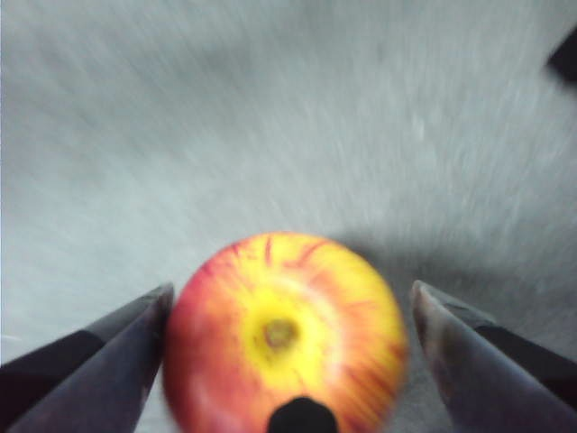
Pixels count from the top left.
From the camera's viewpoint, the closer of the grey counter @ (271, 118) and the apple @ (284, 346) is the apple.
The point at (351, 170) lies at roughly eighteen centimetres from the camera.
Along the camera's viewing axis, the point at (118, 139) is twenty centimetres out.
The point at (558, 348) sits sixteen centimetres from the camera.
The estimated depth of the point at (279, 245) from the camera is eleven centimetres.
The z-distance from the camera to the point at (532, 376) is eight centimetres.
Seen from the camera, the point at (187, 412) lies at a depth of nine centimetres.
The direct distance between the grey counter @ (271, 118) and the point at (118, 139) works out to seven centimetres.
